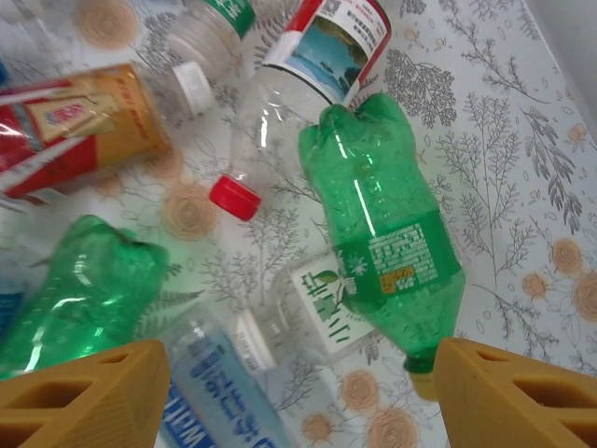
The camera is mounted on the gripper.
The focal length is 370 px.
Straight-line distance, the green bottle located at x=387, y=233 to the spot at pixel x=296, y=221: 10 cm.
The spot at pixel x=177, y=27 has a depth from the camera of 23 cm.
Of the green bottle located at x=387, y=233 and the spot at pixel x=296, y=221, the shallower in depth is the green bottle located at x=387, y=233.
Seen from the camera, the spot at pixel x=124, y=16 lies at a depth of 26 cm.
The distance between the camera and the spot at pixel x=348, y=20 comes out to 21 cm.
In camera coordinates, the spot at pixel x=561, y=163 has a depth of 31 cm.
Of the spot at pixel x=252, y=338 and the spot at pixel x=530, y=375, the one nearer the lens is the spot at pixel x=530, y=375.
